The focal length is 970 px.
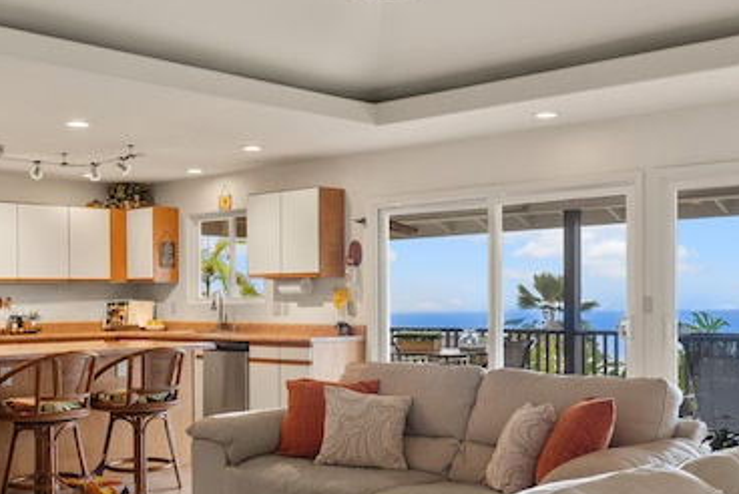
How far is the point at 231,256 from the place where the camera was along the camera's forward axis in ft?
30.1

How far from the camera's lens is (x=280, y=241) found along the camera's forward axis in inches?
324

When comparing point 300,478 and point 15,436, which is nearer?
point 300,478

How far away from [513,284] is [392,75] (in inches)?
70.1

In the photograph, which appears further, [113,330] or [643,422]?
[113,330]

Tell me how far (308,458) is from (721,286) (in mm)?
3028

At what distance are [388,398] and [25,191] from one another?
6049 millimetres

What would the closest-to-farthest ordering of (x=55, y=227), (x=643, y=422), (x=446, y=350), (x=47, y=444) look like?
(x=643, y=422)
(x=47, y=444)
(x=446, y=350)
(x=55, y=227)

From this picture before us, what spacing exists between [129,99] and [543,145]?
2.82 metres

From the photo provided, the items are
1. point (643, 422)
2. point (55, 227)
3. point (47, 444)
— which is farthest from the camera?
point (55, 227)

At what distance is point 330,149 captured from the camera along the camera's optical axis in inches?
306

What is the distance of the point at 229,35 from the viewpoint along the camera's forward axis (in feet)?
18.7

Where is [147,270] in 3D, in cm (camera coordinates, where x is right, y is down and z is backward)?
(-214, 23, -938)

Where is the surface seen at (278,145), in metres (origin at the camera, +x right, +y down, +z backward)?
(-0.71, -0.78, -7.56)

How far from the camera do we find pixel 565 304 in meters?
6.77

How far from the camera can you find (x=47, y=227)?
910 cm

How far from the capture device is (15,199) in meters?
9.22

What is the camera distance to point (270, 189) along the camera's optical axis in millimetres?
8662

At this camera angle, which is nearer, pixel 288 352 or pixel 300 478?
pixel 300 478

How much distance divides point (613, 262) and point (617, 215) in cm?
31

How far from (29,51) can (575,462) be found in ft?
11.2

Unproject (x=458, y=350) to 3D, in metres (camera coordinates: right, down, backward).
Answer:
(0.69, 0.80, -7.49)

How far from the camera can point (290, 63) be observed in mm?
6181
